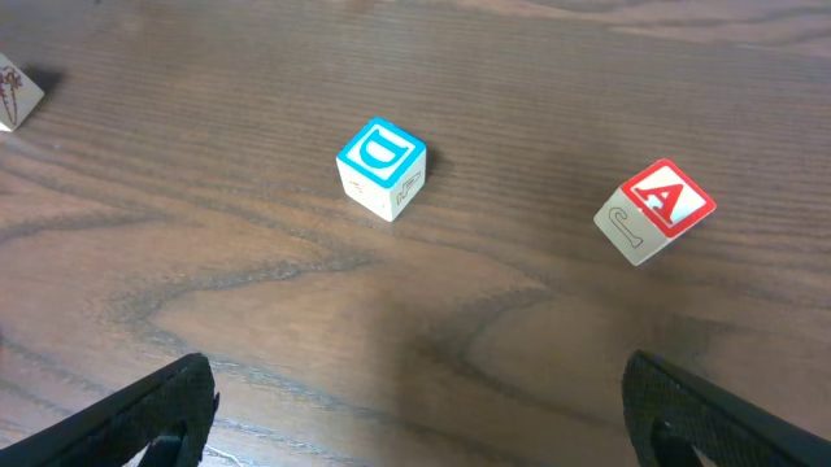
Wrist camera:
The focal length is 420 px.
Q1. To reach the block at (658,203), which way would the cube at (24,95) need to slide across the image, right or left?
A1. right

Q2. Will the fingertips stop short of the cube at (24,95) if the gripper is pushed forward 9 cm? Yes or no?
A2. yes

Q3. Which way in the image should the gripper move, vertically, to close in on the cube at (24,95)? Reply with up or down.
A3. up

